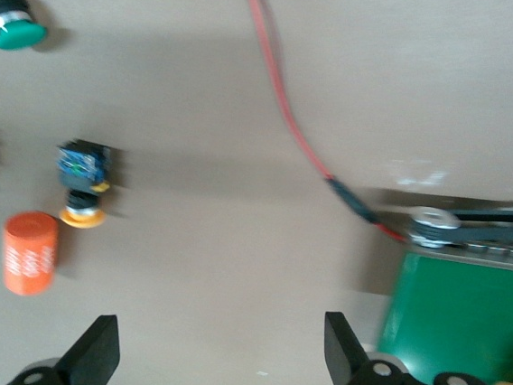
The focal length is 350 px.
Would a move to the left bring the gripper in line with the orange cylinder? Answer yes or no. Yes.
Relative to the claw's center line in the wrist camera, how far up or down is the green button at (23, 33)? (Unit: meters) 0.173 meters up.
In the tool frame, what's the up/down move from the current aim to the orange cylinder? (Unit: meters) 0.001 meters up.
